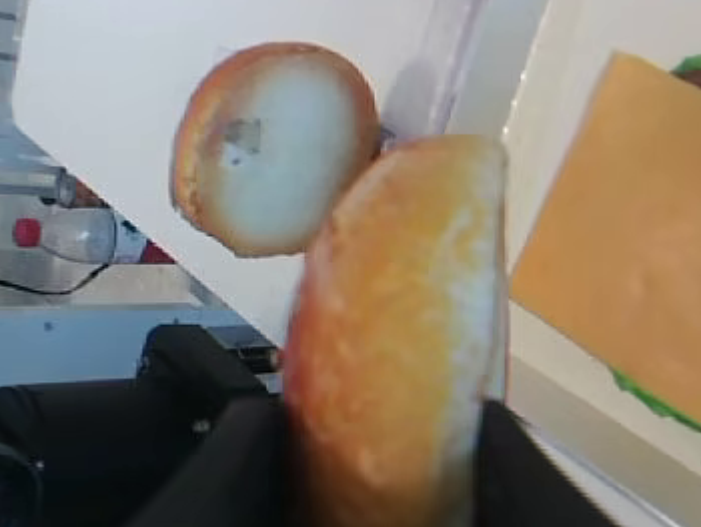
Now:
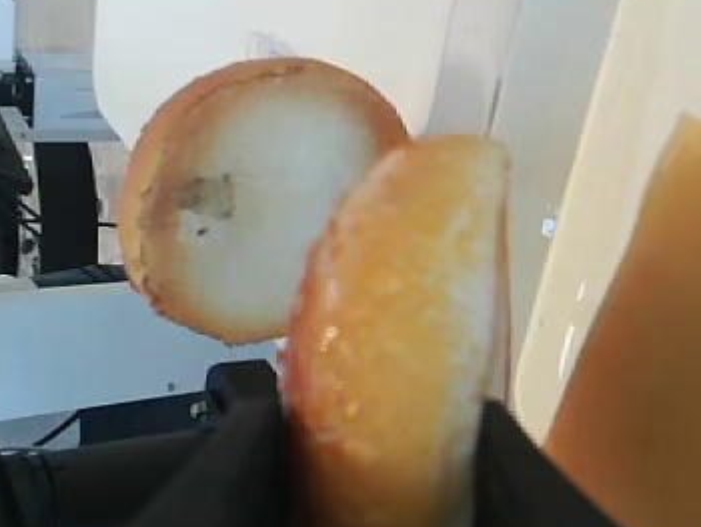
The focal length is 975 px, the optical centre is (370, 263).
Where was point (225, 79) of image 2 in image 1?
[263, 51]
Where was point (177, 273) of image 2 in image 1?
[216, 191]
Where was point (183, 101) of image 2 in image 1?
[235, 63]
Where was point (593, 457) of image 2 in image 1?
[553, 257]
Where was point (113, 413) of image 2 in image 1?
out of view
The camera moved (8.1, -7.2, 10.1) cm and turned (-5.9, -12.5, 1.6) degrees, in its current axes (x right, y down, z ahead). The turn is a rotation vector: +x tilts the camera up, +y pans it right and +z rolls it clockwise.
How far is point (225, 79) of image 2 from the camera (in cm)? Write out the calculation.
Match in image 1: (263, 51)
Lens distortion: small
With the camera's turn undone = (263, 51) rotated by (5.9, 12.5, -1.6) degrees = (469, -57)
Shift in x = 469 - 225 = 244 px
Pixels from centre = 469 - 370 = 99 px
Depth = (focal length * move right - pixels from centre * move ahead) / shift = (975 * 8.1 - 99 * 10.1) / 244 = (7897.5 - 999.9) / 244 = 6897.6 / 244 = 28.3 cm
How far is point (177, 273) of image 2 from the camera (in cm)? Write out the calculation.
Match in image 1: (216, 191)
Lens distortion: small
With the camera's turn undone = (216, 191) rotated by (5.9, 12.5, -1.6) degrees = (426, 91)
Shift in x = 426 - 177 = 249 px
Pixels from centre = 426 - 370 = 56 px
Depth = (focal length * move right - pixels from centre * move ahead) / shift = (975 * 8.1 - 56 * 10.1) / 249 = (7897.5 - 565.6) / 249 = 7331.9 / 249 = 29.4 cm
